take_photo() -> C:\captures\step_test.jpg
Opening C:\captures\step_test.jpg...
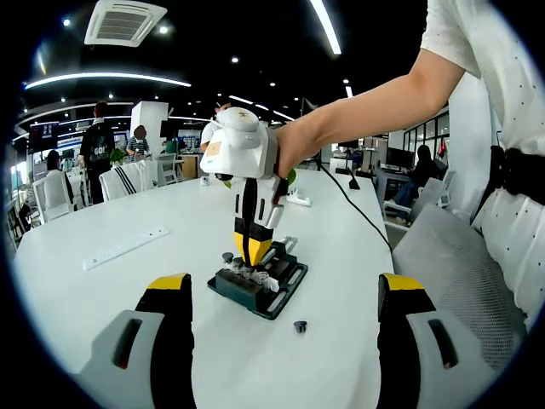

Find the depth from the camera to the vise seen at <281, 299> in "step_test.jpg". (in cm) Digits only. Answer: 25.3
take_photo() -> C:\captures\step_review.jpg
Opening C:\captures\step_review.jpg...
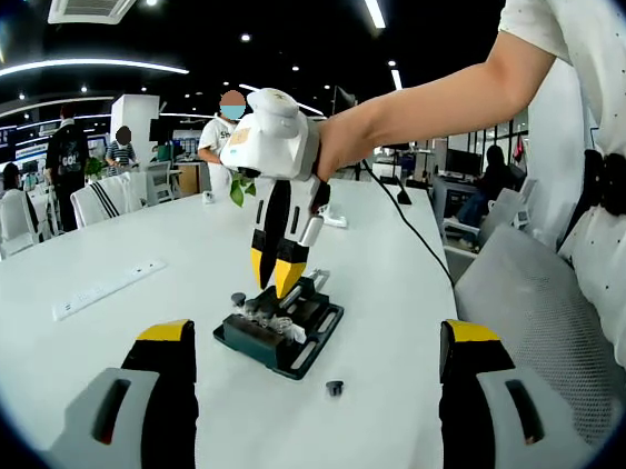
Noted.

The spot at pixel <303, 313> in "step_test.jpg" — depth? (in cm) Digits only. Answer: 23.7
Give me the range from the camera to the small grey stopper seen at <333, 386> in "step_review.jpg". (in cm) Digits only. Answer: 21.7
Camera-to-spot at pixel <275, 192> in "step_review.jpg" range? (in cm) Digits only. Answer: 22.5
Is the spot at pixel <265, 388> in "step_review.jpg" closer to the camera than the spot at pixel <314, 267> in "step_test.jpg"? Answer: yes
